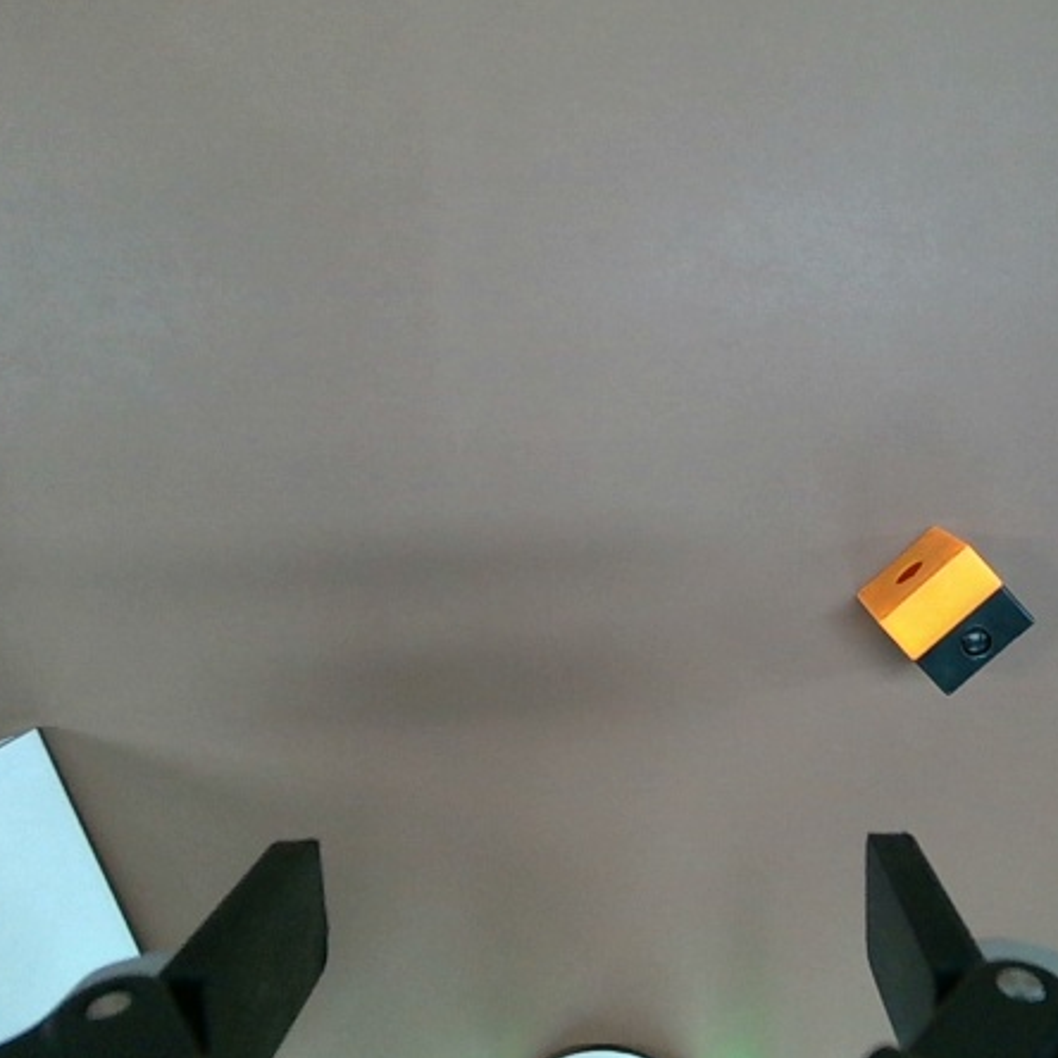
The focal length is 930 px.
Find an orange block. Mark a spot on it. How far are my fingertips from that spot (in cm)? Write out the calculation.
Where the fingertips would meet: at (595, 849), depth ≈ 16.4 cm
Orange block: at (923, 594), depth ≈ 55.6 cm
Ahead = object depth - fingertip depth = 55.6 - 16.4 = 39.2 cm
Right of the fingertips ≈ 17.2 cm
Down from the fingertips ≈ -1.1 cm
Straight-line distance = √(ahead² + right² + down²) = √(39.2² + 17.2² + (-1.1)²) = 42.8 cm
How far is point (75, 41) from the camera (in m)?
0.583
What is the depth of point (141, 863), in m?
0.669
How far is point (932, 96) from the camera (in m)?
0.580
